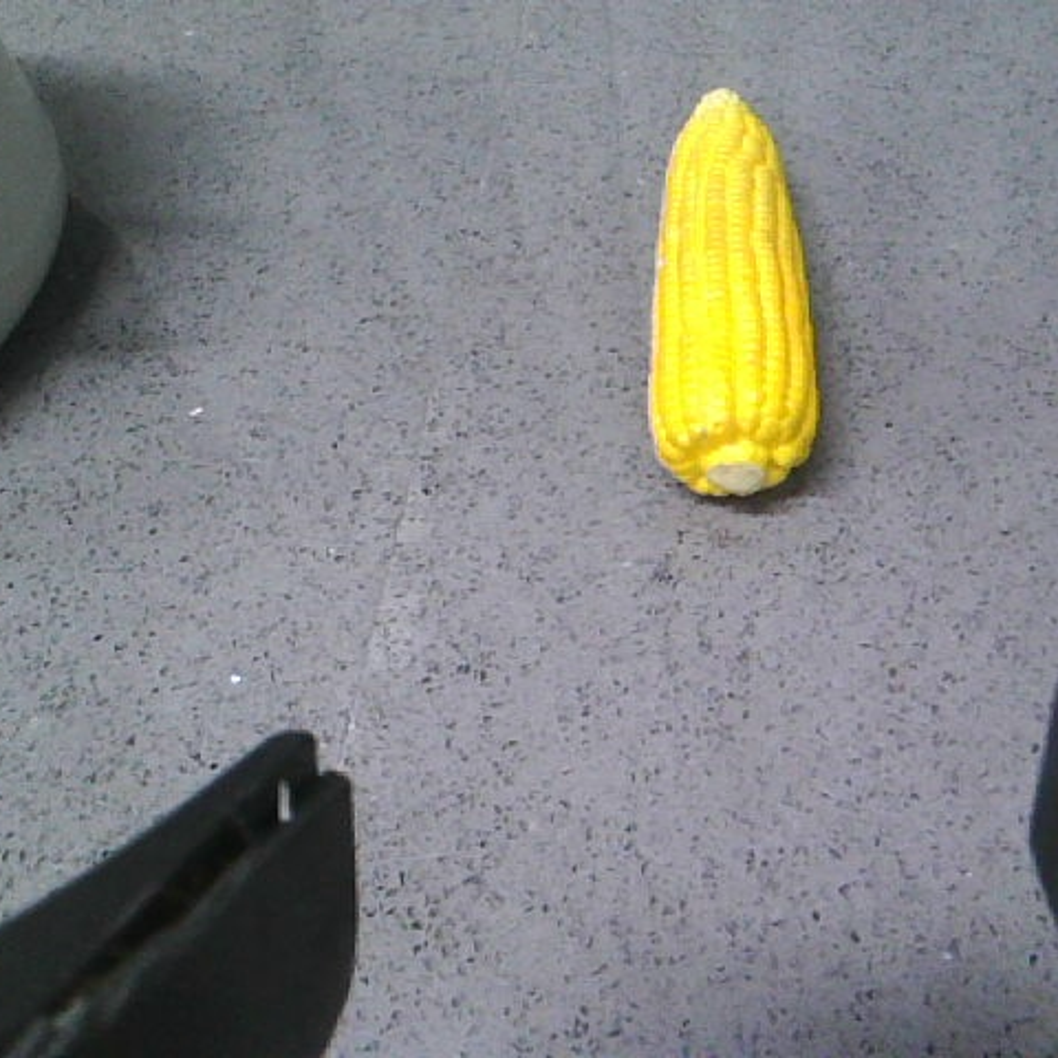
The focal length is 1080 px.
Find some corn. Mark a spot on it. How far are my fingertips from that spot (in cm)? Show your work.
Where the fingertips would meet: at (693, 801), depth ≈ 11.7 cm
Corn: at (732, 395), depth ≈ 31.0 cm
Forward = object depth - fingertip depth = 31.0 - 11.7 = 19.3 cm
Right of the fingertips ≈ 1.6 cm
Down from the fingertips ≈ -6.3 cm
Total distance = √(forward² + right² + down²) = √(19.3² + 1.6² + (-6.3)²) = 20.4 cm
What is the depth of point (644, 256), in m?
0.41
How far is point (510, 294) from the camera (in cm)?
39.8
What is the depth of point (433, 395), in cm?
37.0
